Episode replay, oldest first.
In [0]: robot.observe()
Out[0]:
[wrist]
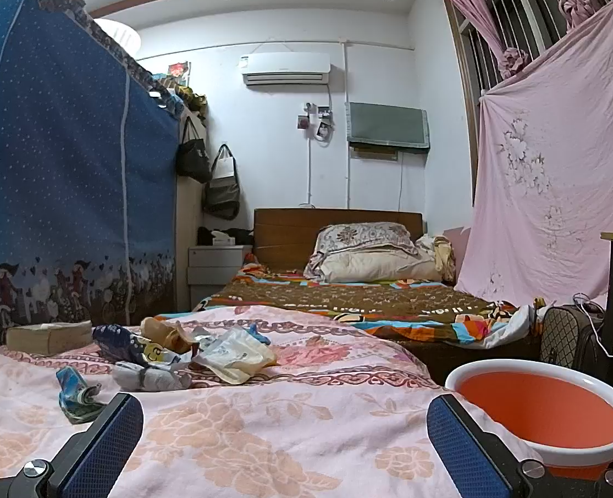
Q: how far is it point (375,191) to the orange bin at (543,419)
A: 2.65 meters
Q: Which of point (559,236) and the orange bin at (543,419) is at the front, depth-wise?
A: the orange bin at (543,419)
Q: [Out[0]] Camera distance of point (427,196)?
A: 2.84 meters
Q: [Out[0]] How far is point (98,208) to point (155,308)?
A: 0.72 meters
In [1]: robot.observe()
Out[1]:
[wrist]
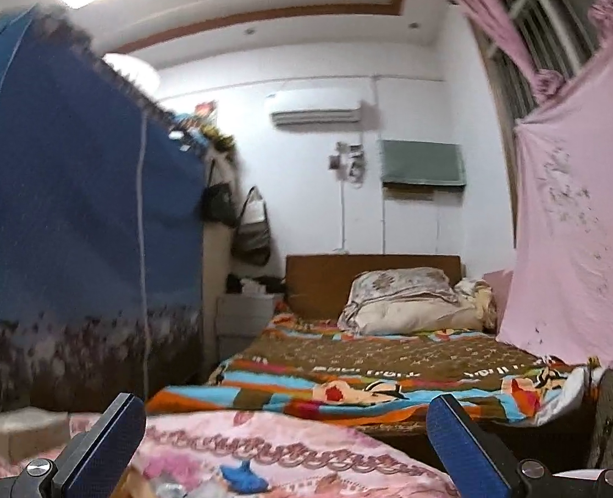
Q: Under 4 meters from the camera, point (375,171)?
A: yes
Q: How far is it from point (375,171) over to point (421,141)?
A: 0.50 meters
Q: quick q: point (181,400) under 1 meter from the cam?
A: yes
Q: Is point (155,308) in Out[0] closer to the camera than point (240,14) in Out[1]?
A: yes
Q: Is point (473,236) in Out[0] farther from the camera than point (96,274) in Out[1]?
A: yes
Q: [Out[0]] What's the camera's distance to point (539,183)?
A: 1.30 meters
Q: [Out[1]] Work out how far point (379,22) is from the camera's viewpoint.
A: 2.71 meters
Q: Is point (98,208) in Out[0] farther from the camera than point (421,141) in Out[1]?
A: no
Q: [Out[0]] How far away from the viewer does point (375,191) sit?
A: 2.90 meters
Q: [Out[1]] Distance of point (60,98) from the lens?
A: 0.83 meters
